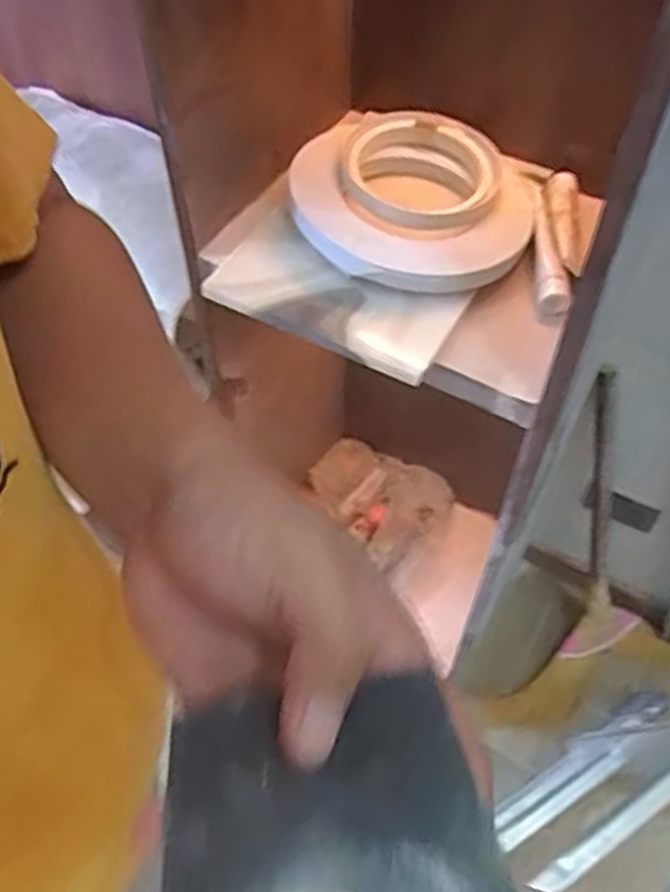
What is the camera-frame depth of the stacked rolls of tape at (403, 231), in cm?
86.3
